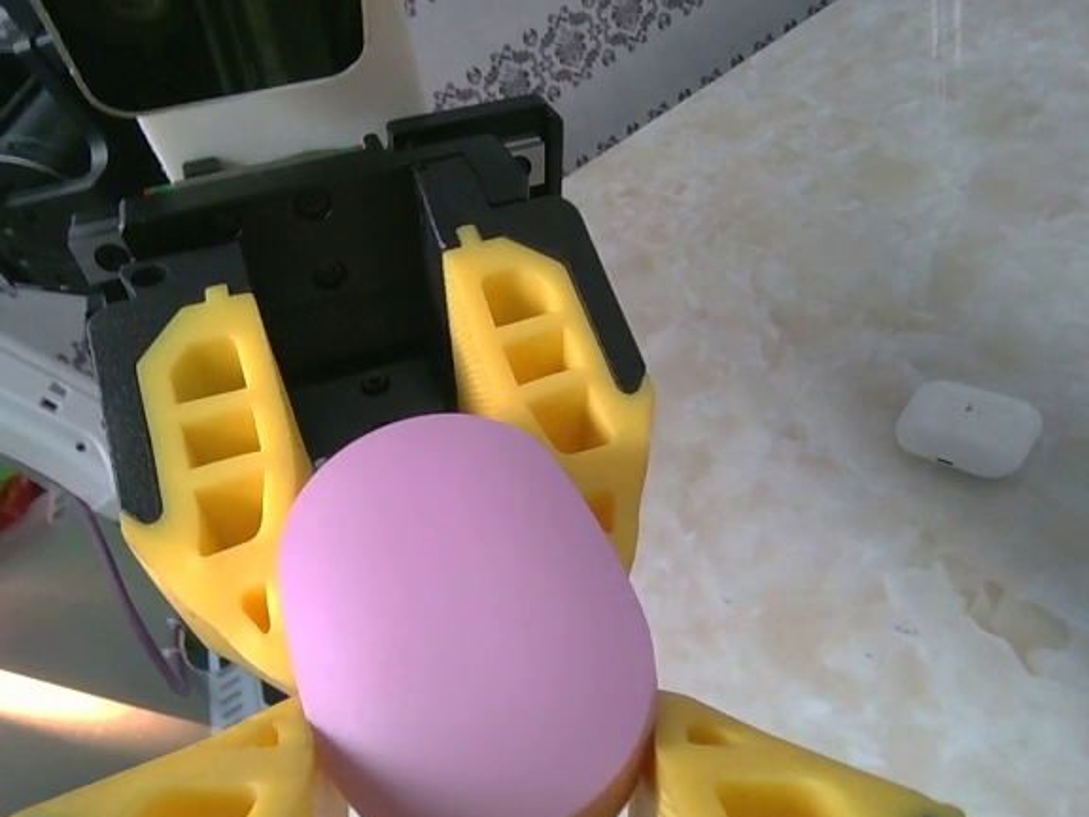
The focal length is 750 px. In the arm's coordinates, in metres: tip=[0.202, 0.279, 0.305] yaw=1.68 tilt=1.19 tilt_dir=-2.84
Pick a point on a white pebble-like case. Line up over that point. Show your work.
White pebble-like case: at (967, 428)
Spot straight below the gripper: (489, 741)
Gap right in the image ≈ 0.140 m
Gap up in the image ≈ 0.214 m
Image right, in the arm's axes = (cos(yaw), sin(yaw)) = (cos(1.68), sin(1.68)) = (-0.109, 0.994)
Image up, in the arm's axes = (-sin(yaw), cos(yaw)) = (-0.994, -0.109)
Move = gap right × image right + gap up × image up = 0.140 × (-0.109, 0.994) + 0.214 × (-0.994, -0.109) = (-0.228, 0.116) m
New position = tip + move = (0.202, 0.279) + (-0.228, 0.116) = (-0.026, 0.395) m
Distance to move = √((-0.228)² + 0.116²) = 0.256 m
Lined up already (within 0.02 m)? 0.256 ≥ 0.02, so no
